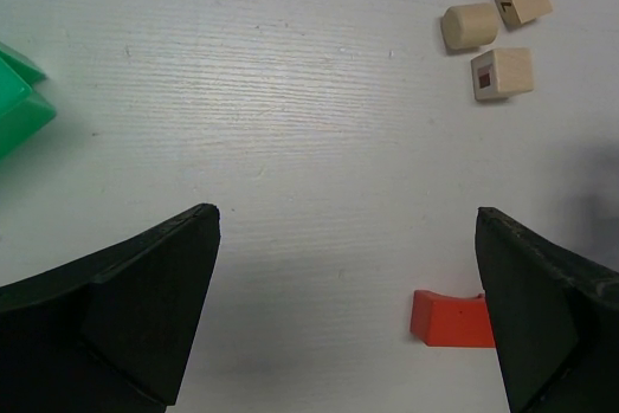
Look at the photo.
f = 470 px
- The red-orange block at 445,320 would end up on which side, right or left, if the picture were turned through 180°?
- left
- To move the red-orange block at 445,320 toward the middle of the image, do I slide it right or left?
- left
